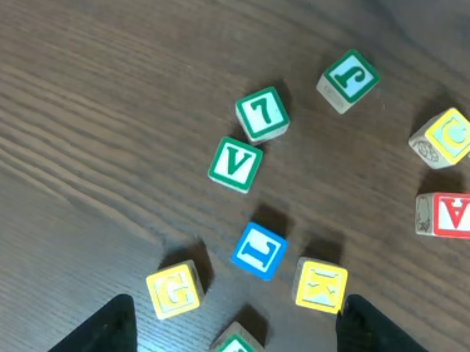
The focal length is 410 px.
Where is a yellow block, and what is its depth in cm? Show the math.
Position in the image: (173, 284)
Opposite edges: (152, 298), (199, 282)
Size in the image = sqrt((199 - 152)^2 + (298 - 282)^2) = 50 px
Actual size: about 3.3 cm
Depth = focal length * actual size / size in the image = 410 * 3.3 / 50 = 27.1 cm
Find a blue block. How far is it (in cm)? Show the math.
Position in the image: (262, 247)
Opposite edges: (240, 242), (280, 262)
Size in the image = sqrt((280 - 240)^2 + (262 - 242)^2) = 45 px
Actual size: about 3.0 cm
Depth = focal length * actual size / size in the image = 410 * 3.0 / 45 = 27.3 cm
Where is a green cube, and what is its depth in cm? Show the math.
Position in the image: (262, 115)
Opposite edges: (253, 95), (272, 138)
Size in the image = sqrt((272 - 253)^2 + (138 - 95)^2) = 47 px
Actual size: about 3.3 cm
Depth = focal length * actual size / size in the image = 410 * 3.3 / 47 = 28.8 cm
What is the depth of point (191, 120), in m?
0.314
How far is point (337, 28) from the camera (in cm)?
31.9
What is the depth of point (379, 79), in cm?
31.3
